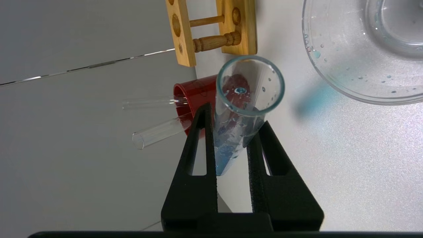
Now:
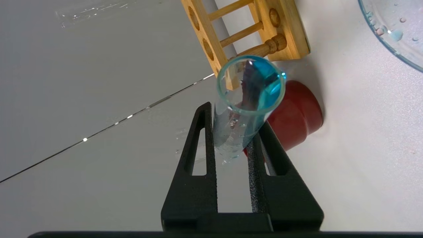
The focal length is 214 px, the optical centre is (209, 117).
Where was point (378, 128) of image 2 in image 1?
[290, 121]
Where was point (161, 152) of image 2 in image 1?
[93, 118]
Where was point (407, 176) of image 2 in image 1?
[300, 157]
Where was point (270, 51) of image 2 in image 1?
[226, 43]
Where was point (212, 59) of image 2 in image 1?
[177, 35]
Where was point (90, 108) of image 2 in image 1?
[11, 51]
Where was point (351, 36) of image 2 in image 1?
[288, 49]
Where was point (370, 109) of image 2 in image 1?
[288, 107]
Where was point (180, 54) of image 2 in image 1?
[134, 21]
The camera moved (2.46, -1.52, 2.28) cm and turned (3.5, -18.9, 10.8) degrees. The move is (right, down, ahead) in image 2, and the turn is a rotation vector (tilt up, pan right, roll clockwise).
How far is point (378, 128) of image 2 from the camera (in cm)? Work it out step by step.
Match in image 1: (290, 121)
Lens distortion: small
Corrected for the turn = (290, 121) rotated by (-3.5, 18.9, -10.8) degrees = (386, 110)
Disparity in y = 110 - 128 = -18 px
Pixels from centre = 110 - 117 = -7 px
Depth = (focal length · move down - pixels from centre · move ahead) / disparity = (214 · (-1.52) - (-7) · 2.28) / (-18) = (-325.28 - (-15.96)) / (-18) = -309.32 / (-18) = 17.2 cm
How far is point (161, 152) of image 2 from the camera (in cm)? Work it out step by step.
Match in image 1: (93, 118)
Lens distortion: small
Corrected for the turn = (93, 118) rotated by (-3.5, 18.9, -10.8) degrees = (175, 144)
Disparity in x = 175 - 161 = 14 px
Pixels from centre = 175 - 209 = -34 px
Depth = (focal length · move right - pixels from centre · move ahead) / disparity = (214 · 2.46 - (-34) · 2.28) / 14 = (526.44 - (-77.52)) / 14 = 603.96 / 14 = 43.1 cm
